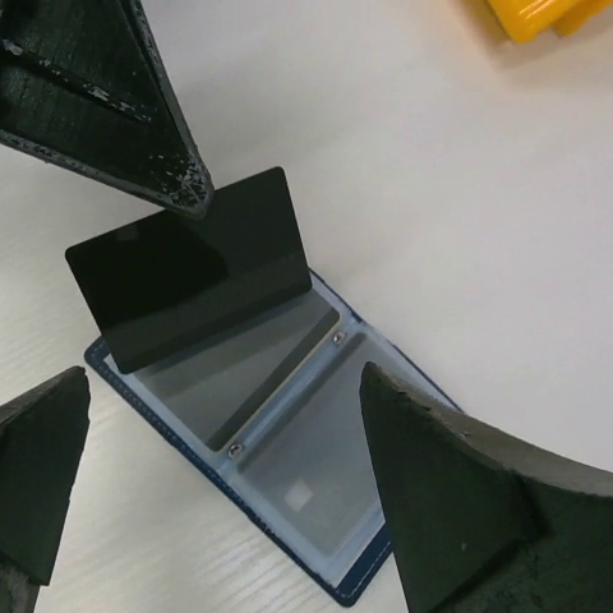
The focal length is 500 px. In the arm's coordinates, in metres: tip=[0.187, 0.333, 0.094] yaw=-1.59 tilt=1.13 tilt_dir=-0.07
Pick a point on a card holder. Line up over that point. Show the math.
Card holder: at (257, 402)
Spot straight below the gripper: (210, 398)
Error right in the image ≈ 0.020 m
Error up in the image ≈ -0.002 m
Image right, in the arm's axes = (cos(yaw), sin(yaw)) = (cos(-1.59), sin(-1.59)) = (-0.019, -1.000)
Image up, in the arm's axes = (-sin(yaw), cos(yaw)) = (1.000, -0.019)
Move = error right × image right + error up × image up = 0.020 × (-0.019, -1.000) + (-0.002) × (1.000, -0.019) = (-0.002, -0.020) m
Goal = tip + move = (0.187, 0.333) + (-0.002, -0.020) = (0.185, 0.313) m
Length of the move = √((-0.002)² + (-0.020)²) = 0.02010 m
Lined up before moving (within 0.02 m)? 0.02010 ≥ 0.02, so no
